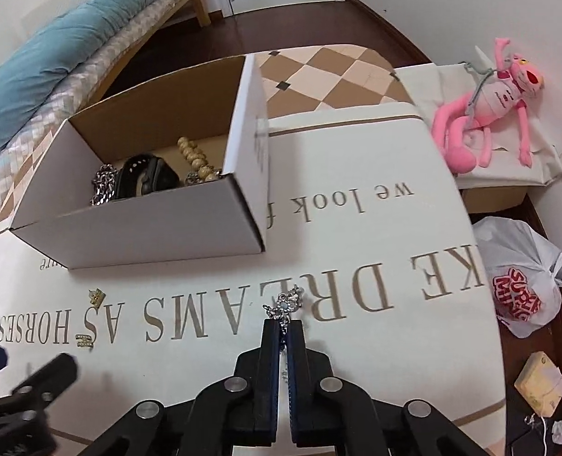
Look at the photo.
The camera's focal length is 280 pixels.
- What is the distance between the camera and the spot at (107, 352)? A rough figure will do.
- 15 cm
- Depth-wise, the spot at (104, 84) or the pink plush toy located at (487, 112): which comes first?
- The pink plush toy located at (487, 112)
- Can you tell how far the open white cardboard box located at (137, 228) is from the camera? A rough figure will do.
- 14 cm
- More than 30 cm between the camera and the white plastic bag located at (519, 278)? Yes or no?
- Yes
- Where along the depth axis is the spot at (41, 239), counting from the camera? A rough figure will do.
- 14 cm
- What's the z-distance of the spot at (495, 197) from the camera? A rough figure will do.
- 50 cm
